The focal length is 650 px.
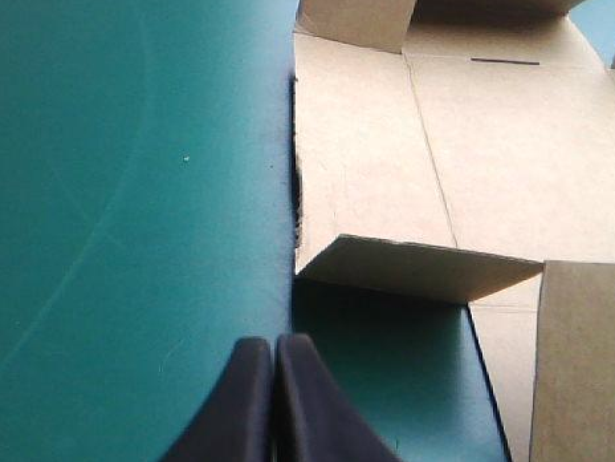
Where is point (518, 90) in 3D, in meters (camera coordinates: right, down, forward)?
(0.173, -0.115, 0.549)

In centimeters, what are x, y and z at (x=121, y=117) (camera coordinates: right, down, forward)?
(-13.2, -8.1, 45.6)

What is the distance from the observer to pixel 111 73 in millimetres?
496

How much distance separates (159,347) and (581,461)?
0.632 ft

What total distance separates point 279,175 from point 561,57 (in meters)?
0.32

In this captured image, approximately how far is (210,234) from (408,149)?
170mm

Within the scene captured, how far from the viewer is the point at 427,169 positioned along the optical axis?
18.02 inches

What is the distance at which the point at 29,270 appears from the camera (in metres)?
0.34

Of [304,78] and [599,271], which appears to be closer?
[599,271]

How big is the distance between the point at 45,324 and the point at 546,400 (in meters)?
0.23

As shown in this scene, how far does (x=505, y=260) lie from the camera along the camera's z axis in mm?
300

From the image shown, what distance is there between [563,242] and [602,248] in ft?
0.07

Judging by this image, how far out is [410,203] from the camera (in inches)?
16.90

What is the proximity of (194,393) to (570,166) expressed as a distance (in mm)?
319

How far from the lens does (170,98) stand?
48.1 centimetres

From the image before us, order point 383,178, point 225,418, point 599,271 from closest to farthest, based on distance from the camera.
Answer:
point 225,418, point 599,271, point 383,178

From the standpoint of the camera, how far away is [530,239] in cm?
41.6

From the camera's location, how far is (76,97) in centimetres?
46.8

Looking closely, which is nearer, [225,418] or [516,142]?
[225,418]

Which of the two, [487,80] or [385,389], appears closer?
[385,389]

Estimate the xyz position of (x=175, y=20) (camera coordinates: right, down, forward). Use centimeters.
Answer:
(-11.7, -18.7, 57.4)

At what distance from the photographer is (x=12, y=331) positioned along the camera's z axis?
31.4 cm

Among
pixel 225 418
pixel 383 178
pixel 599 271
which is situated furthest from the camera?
pixel 383 178
